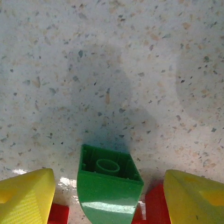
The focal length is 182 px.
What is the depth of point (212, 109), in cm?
11.3
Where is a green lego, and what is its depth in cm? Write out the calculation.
Location: (107, 186)
Edges: (76, 182), (141, 191)
Apparent span = √((141 - 76)² + (191 - 182)²) = 66 px
True span ≈ 3.1 cm
Distance = focal length × true span / apparent span = 182 × 3.1 / 66 = 8.5 cm
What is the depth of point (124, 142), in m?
0.113
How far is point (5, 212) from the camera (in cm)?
5.5
